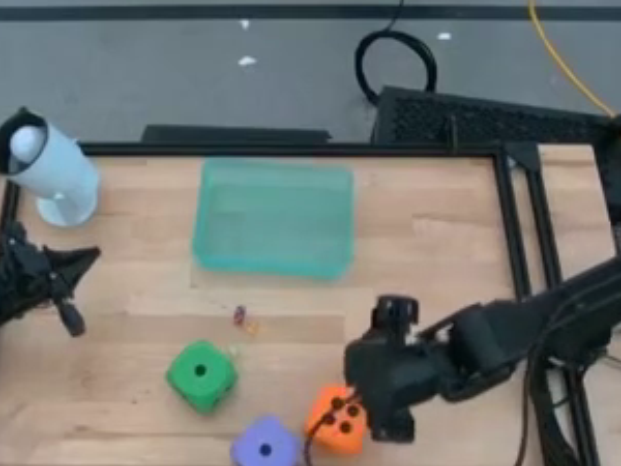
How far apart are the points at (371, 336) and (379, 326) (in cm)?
2.9
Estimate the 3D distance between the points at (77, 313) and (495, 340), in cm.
52.6
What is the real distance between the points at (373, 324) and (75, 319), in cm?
39.1
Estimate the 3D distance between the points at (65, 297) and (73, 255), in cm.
6.2
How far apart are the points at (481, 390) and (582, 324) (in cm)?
30.2
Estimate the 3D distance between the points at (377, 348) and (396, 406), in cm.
11.1
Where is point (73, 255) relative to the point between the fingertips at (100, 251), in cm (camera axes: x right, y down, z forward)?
-3.3, 0.6, -2.3
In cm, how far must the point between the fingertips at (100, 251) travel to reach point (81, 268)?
4.2
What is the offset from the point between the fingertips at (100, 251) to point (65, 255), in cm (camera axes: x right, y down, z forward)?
-4.4, 0.6, -2.7
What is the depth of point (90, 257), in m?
0.94
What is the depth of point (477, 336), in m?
0.66
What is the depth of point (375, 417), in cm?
78.5
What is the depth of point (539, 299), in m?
0.66
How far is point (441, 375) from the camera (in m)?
0.68
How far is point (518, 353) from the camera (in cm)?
64.2
